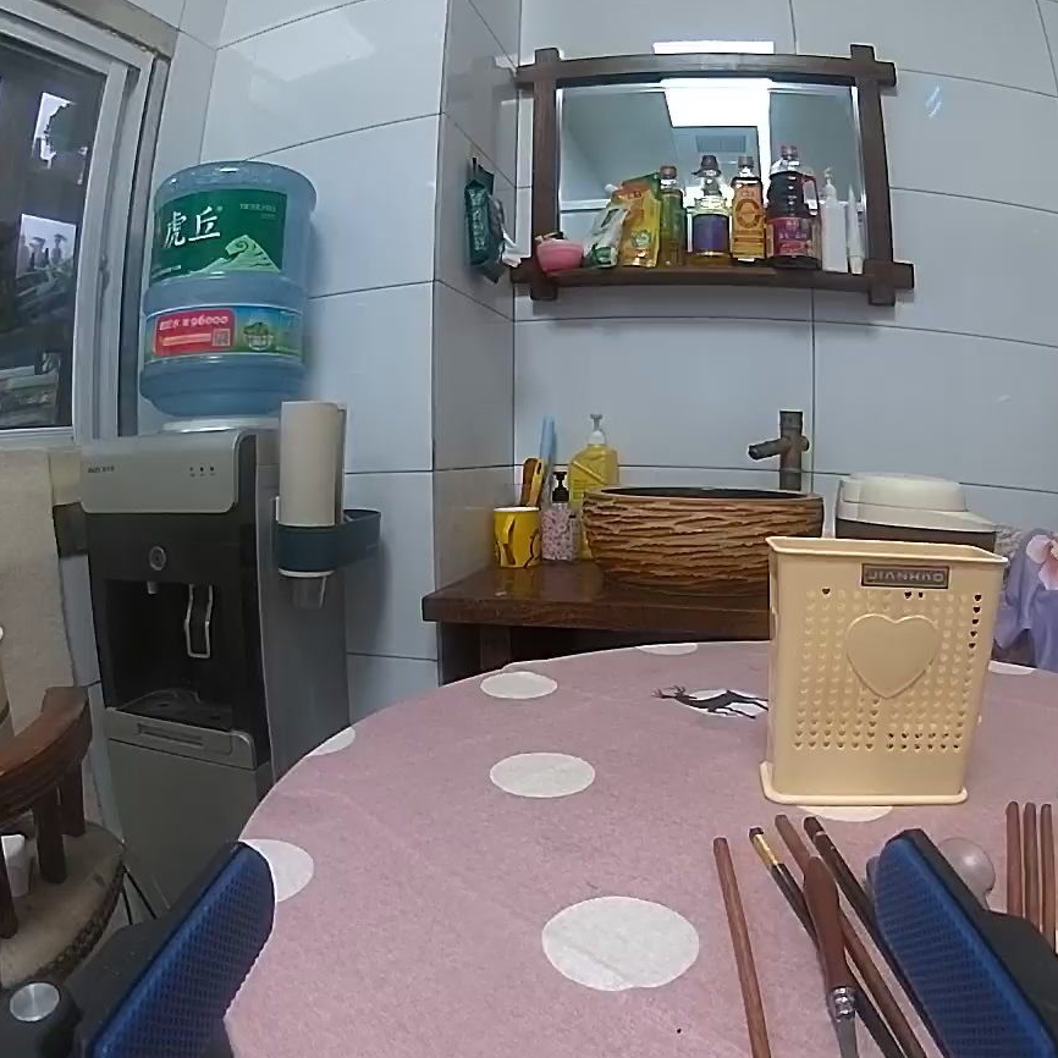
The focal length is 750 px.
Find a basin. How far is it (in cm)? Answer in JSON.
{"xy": [701, 536], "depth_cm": 102.7}
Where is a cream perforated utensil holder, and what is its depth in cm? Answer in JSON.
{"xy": [879, 695], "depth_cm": 41.4}
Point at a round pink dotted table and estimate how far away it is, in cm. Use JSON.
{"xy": [451, 1031], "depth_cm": 25.0}
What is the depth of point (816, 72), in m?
1.139
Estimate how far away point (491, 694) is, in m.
0.658
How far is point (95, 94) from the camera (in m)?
0.821
